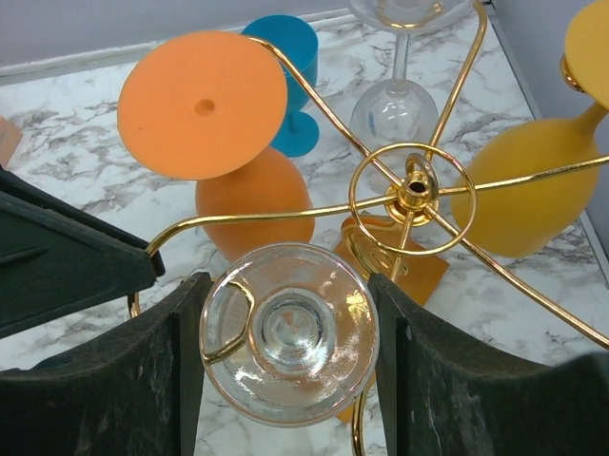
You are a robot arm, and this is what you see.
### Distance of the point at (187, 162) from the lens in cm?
17.2cm.

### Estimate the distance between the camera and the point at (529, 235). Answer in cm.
29.6cm.

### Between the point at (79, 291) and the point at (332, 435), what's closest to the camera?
The point at (79, 291).

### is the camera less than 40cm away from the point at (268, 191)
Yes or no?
Yes.

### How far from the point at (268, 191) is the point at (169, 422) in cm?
16.4cm.

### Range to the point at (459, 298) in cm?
48.3cm.

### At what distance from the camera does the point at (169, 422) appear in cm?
9.4cm.

